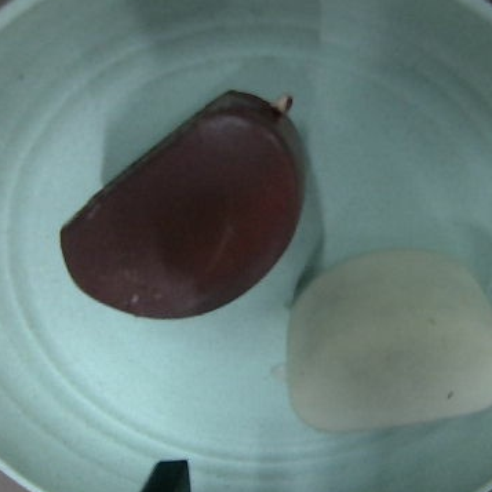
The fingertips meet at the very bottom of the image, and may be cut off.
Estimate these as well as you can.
Q: Please estimate how far the cream bun located at (396, 342) lies ahead of the gripper tips along its pointing axis. (in cm) Just the number.
A: 0.6
Q: How far in the gripper's pointing direction does the plate located at (437, 90) lie beyond the fingertips, in cm? Just the number.
A: 1.8
Q: left or right of the gripper, the dark bun located at (189, 230)?
A: left
Q: Would you need to slide right to line up with the plate located at (437, 90)?
A: yes
Q: Is the pointing axis of your fingers within 2.1 cm of the cream bun located at (396, 342)?
A: no
